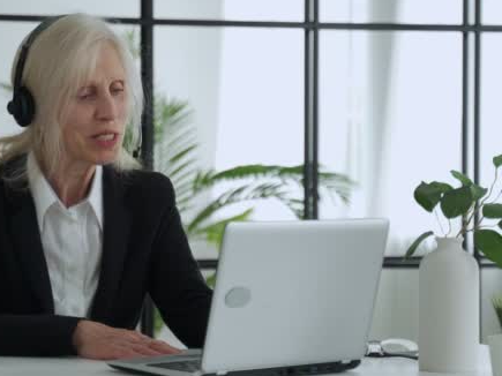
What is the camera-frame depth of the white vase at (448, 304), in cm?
309.5
